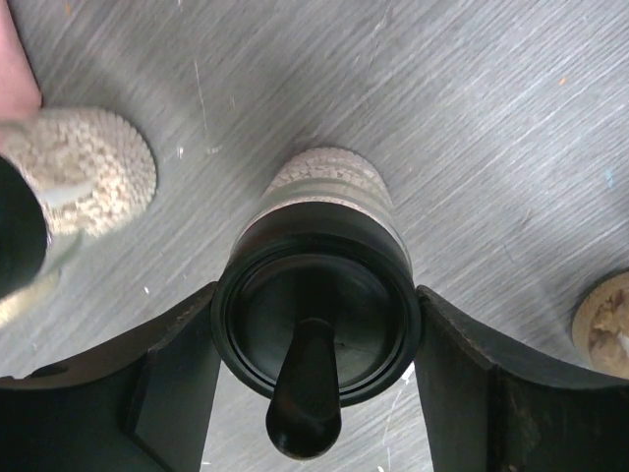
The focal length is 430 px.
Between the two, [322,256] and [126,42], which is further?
[126,42]

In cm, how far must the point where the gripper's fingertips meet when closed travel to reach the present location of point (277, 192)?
3.9

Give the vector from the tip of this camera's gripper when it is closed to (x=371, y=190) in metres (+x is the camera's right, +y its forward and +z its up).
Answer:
(0.022, 0.020, 0.038)

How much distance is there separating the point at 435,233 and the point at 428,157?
1.58 inches

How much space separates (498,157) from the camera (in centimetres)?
20.6

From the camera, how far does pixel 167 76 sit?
209 mm

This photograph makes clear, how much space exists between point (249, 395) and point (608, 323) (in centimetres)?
20.7

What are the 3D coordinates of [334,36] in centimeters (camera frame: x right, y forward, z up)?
(0.9, 19.5, 9.1)

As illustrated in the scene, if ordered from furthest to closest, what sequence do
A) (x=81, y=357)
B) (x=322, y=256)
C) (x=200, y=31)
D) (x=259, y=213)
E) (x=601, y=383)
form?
(x=200, y=31)
(x=259, y=213)
(x=322, y=256)
(x=81, y=357)
(x=601, y=383)

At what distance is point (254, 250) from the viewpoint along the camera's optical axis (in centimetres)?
11.7

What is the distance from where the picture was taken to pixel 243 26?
0.649 feet

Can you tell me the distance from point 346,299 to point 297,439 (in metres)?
0.04

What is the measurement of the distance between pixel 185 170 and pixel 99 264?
0.08 metres

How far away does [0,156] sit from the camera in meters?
0.14

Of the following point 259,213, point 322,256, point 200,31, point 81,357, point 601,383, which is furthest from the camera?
point 200,31

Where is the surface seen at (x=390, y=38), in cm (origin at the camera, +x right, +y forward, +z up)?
(3.5, 19.3, 9.0)

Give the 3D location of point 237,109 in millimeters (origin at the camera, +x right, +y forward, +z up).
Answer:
(-38, 211, 62)

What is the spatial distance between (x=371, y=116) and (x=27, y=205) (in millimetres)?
146

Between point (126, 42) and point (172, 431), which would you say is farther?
point (126, 42)

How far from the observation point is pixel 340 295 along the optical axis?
118 mm

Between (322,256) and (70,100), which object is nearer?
(322,256)

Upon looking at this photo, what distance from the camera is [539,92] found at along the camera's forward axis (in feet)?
0.64

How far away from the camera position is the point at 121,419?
7.1 centimetres

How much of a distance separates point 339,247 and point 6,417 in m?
0.08

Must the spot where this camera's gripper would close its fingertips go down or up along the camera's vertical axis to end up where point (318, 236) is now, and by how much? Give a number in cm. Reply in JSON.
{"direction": "up", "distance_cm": 2.0}

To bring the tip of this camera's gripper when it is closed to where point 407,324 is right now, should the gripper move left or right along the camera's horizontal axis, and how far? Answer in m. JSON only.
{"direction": "right", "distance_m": 0.026}

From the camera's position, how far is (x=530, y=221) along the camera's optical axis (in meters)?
0.21
